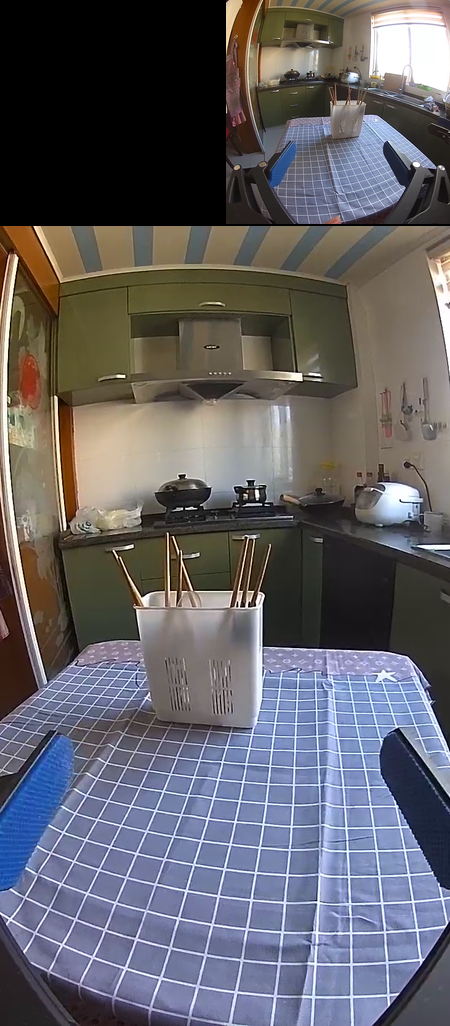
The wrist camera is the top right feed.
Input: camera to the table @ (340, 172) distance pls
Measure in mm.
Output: 290 millimetres
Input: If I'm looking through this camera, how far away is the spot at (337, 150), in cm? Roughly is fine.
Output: 39 centimetres
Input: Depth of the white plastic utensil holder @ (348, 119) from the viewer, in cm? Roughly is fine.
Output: 43 centimetres
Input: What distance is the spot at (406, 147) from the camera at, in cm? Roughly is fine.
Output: 39 centimetres
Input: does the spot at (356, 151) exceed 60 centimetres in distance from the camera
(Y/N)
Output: N
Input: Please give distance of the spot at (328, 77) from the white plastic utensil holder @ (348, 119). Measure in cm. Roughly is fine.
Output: 184 centimetres
